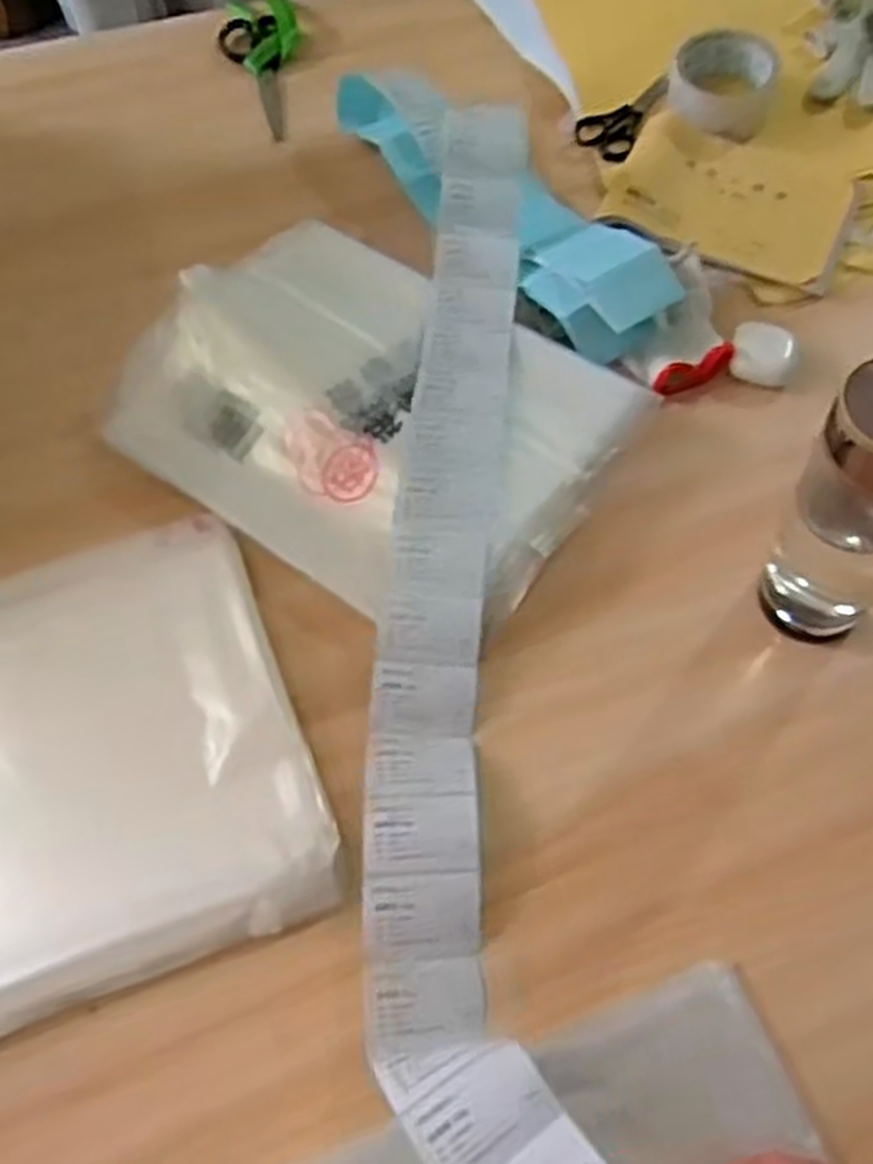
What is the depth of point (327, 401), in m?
0.650
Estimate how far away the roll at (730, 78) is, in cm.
83.2
